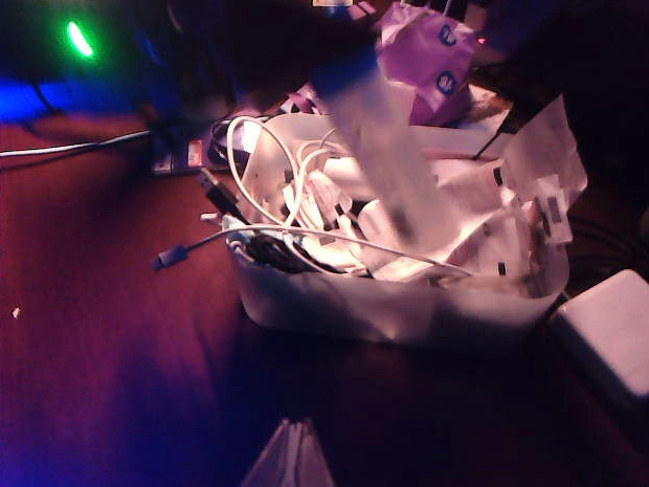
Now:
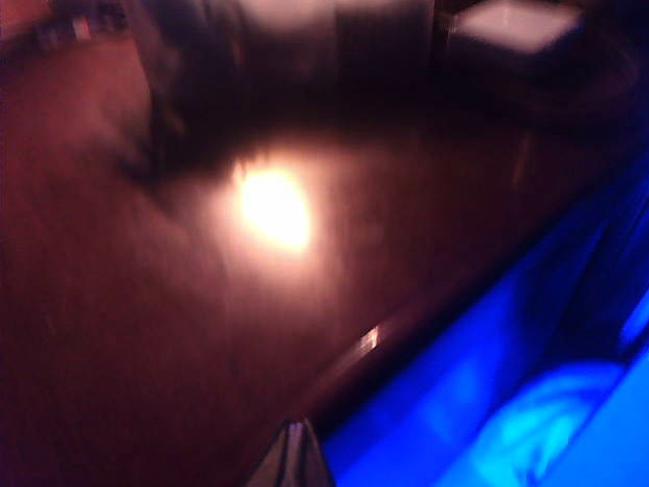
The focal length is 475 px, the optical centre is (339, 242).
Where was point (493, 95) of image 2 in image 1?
[577, 417]
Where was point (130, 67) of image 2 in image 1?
hidden
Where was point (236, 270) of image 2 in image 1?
out of view
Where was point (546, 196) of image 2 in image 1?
out of view
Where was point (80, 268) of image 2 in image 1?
out of view
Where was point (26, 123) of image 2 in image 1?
[126, 311]
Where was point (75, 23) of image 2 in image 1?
[191, 139]
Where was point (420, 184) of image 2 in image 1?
out of view
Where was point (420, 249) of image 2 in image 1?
out of view
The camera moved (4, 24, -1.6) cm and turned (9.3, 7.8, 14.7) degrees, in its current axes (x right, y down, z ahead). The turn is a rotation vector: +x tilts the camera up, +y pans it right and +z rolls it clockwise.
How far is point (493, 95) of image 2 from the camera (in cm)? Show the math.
Same point in image 1: (577, 417)
Lens distortion: small
With the camera's turn undone = (577, 417) rotated by (-9.3, -7.8, -14.7) degrees = (559, 435)
Disparity in y = 435 - 95 = 340 px
Pixels from centre = 435 - 242 = 193 px
Depth = (focal length * move down - pixels from centre * move ahead) / disparity = (475 * 24 - 193 * (-1.6)) / 340 = (11400 - (-308.8)) / 340 = 11708.8 / 340 = 34.4 cm
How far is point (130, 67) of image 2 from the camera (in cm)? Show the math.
Same point in image 1: hidden, so can't triangulate
Estimated depth ≈ 40.5 cm
